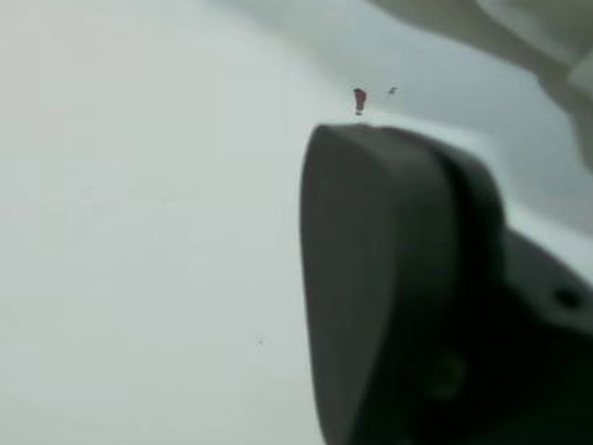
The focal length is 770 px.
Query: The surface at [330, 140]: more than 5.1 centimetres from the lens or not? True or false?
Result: True
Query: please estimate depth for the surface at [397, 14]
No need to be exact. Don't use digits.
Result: Twenty-nine centimetres
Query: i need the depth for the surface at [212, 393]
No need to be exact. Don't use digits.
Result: Twenty-two centimetres
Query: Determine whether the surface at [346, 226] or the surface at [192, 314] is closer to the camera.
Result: The surface at [346, 226]
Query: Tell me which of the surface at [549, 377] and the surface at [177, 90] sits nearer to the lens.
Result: The surface at [549, 377]
